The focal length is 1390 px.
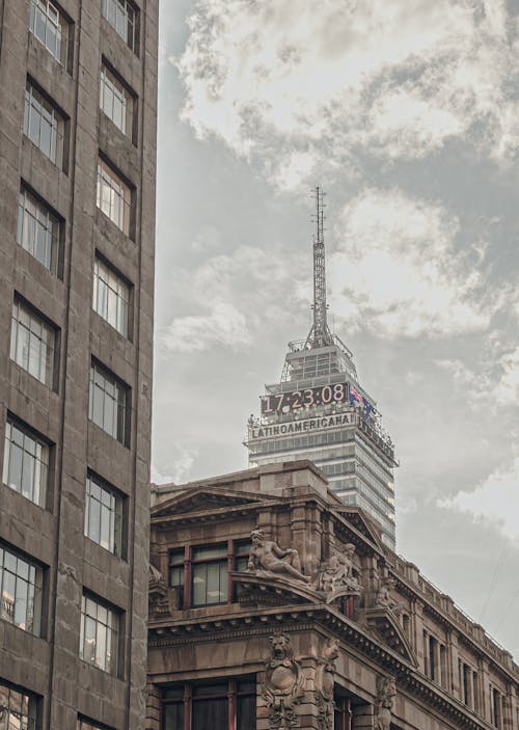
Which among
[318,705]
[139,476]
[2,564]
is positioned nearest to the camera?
[2,564]

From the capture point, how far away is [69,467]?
46.5m

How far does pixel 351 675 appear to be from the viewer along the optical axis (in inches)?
2744

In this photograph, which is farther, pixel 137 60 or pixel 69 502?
pixel 137 60

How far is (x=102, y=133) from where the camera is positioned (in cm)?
5328

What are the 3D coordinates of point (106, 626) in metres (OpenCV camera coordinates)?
(-5.28, 9.02, 48.12)

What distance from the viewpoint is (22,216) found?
46781mm

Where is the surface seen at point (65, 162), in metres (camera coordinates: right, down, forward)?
(-6.94, -7.26, 50.03)

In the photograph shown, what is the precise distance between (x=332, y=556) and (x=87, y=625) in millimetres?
25401

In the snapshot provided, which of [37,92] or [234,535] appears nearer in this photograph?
[37,92]

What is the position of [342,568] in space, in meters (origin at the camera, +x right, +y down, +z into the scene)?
(4.06, 10.01, 68.62)

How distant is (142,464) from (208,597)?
20547 mm

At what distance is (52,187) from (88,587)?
1381 cm

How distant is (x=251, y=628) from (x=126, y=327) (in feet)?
66.8

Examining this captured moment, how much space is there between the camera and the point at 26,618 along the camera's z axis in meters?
43.1

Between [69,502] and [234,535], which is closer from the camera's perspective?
[69,502]

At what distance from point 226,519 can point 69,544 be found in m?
26.8

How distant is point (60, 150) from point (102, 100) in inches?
195

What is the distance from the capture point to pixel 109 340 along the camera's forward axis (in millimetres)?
51125

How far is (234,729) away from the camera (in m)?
66.6

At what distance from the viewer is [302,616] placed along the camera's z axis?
6588cm

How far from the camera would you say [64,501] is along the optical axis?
150ft

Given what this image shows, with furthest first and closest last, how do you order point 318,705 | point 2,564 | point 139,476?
point 318,705 > point 139,476 > point 2,564
